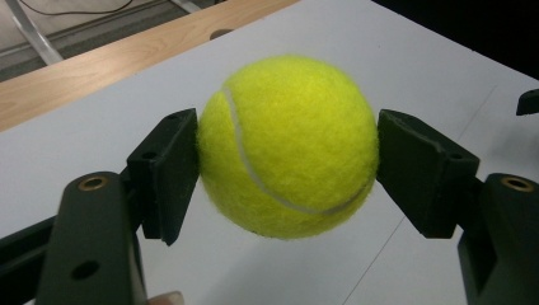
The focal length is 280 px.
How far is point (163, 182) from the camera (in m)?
0.077
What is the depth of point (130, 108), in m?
0.273
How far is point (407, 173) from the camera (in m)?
0.091
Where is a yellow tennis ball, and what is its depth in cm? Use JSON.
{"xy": [289, 146], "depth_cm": 8.8}
